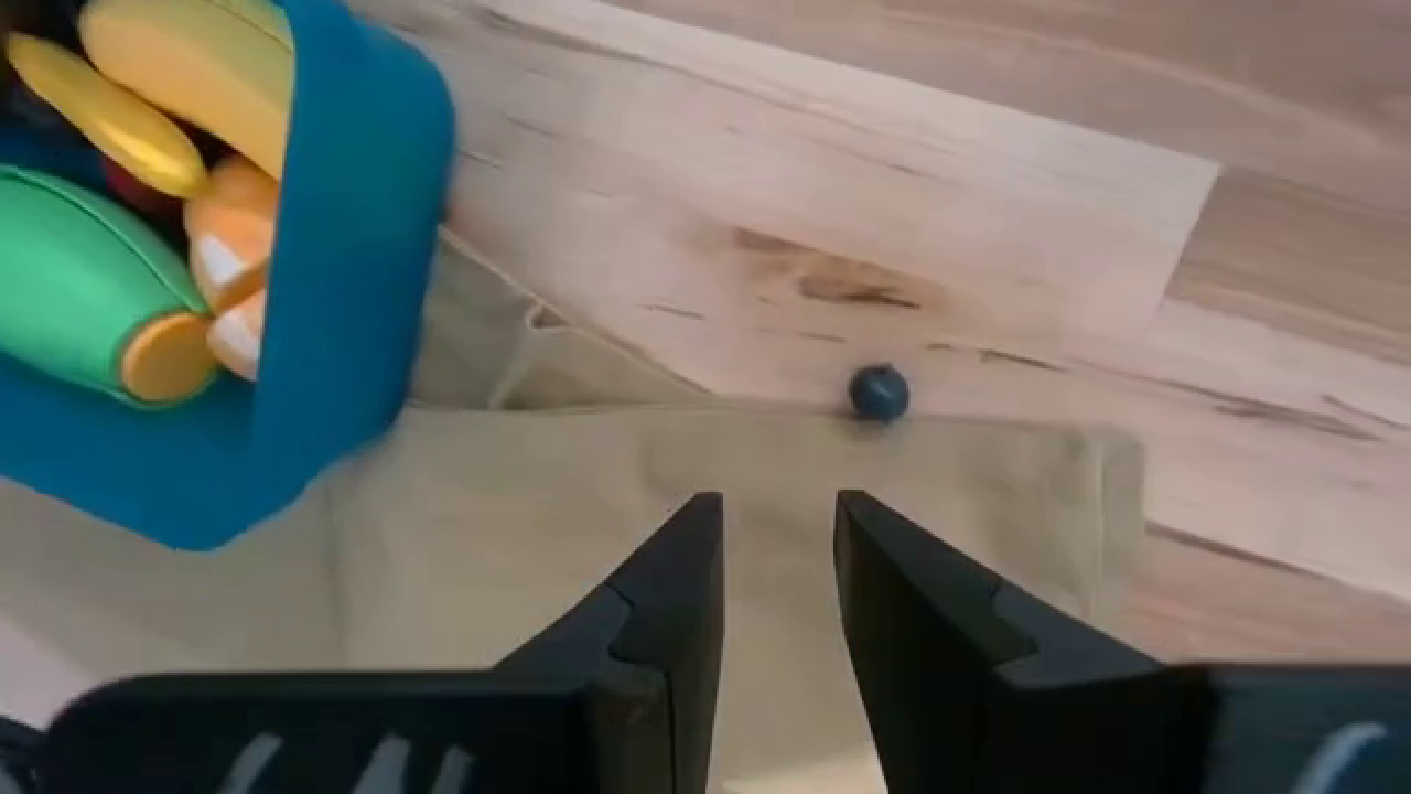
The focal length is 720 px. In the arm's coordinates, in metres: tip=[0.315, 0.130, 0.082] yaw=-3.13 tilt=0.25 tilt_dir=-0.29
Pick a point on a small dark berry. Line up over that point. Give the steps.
Small dark berry: pixel (880, 393)
Going straight down, the gripper lands at: (840, 377)
Offset right in the picture ≈ 0.011 m
Offset up in the picture ≈ -0.001 m
Picture right, in the arm's axes = (cos(yaw), sin(yaw)) = (cos(-3.13), sin(-3.13)) = (-1.000, -0.012)
Picture up, in the arm's axes = (-sin(yaw), cos(yaw)) = (0.012, -1.000)
Move = offset right × picture right + offset up × picture up = 0.011 × (-1.000, -0.012) + (-0.001) × (0.012, -1.000) = (-0.011, 0.001) m
New position = tip + move = (0.315, 0.130) + (-0.011, 0.001) = (0.304, 0.131) m
Length of the move = √((-0.011)² + 0.001²) = 0.011 m
Lined up before moving (within 0.02 m)? 0.011 < 0.02, so yes
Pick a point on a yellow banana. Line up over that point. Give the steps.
Yellow banana: pixel (188, 69)
Going straight down, the gripper lands at: (840, 377)
Offset right in the picture ≈ -0.154 m
Offset up in the picture ≈ 0.076 m
Picture right, in the arm's axes = (cos(yaw), sin(yaw)) = (cos(-3.13), sin(-3.13)) = (-1.000, -0.012)
Picture up, in the arm's axes = (-sin(yaw), cos(yaw)) = (0.012, -1.000)
Move = offset right × picture right + offset up × picture up = -0.154 × (-1.000, -0.012) + 0.076 × (0.012, -1.000) = (0.155, -0.074) m
New position = tip + move = (0.315, 0.130) + (0.155, -0.074) = (0.470, 0.056) m
Length of the move = √(0.155² + (-0.074)²) = 0.172 m
Lined up before moving (within 0.02 m)? 0.172 ≥ 0.02, so no
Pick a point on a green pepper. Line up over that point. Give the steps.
Green pepper: pixel (78, 290)
Going straight down, the gripper lands at: (840, 377)
Offset right in the picture ≈ -0.188 m
Offset up in the picture ≈ 0.023 m
Picture right, in the arm's axes = (cos(yaw), sin(yaw)) = (cos(-3.13), sin(-3.13)) = (-1.000, -0.012)
Picture up, in the arm's axes = (-sin(yaw), cos(yaw)) = (0.012, -1.000)
Move = offset right × picture right + offset up × picture up = -0.188 × (-1.000, -0.012) + 0.023 × (0.012, -1.000) = (0.188, -0.021) m
New position = tip + move = (0.315, 0.130) + (0.188, -0.021) = (0.503, 0.109) m
Length of the move = √(0.188² + (-0.021)²) = 0.189 m
Lined up before moving (within 0.02 m)? 0.189 ≥ 0.02, so no
